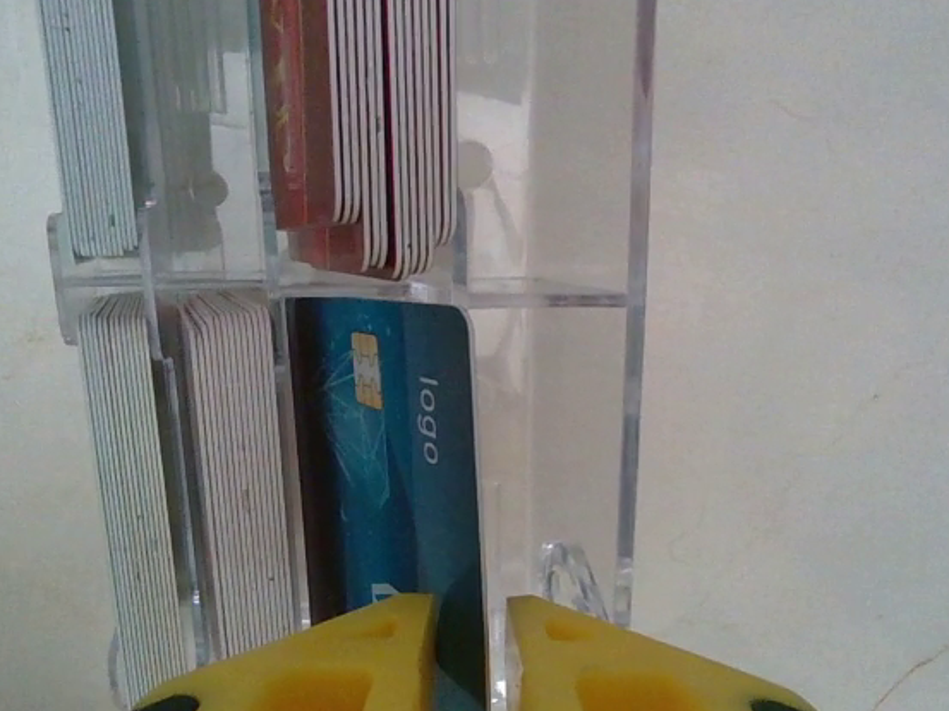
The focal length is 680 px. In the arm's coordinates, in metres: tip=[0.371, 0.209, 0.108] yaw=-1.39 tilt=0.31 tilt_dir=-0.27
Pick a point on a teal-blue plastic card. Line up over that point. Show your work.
Teal-blue plastic card: pixel (397, 473)
Spot straight below the gripper: (473, 627)
Error right in the image ≈ -0.010 m
Error up in the image ≈ 0.021 m
Image right, in the arm's axes = (cos(yaw), sin(yaw)) = (cos(-1.39), sin(-1.39)) = (0.180, -0.984)
Image up, in the arm's axes = (-sin(yaw), cos(yaw)) = (0.984, 0.180)
Move = error right × image right + error up × image up = -0.010 × (0.180, -0.984) + 0.021 × (0.984, 0.180) = (0.019, 0.014) m
Goal = tip + move = (0.371, 0.209) + (0.019, 0.014) = (0.390, 0.223) m
Distance to move = √(0.019² + 0.014²) = 0.024 m
Lined up before moving (within 0.02 m)? 0.024 ≥ 0.02, so no
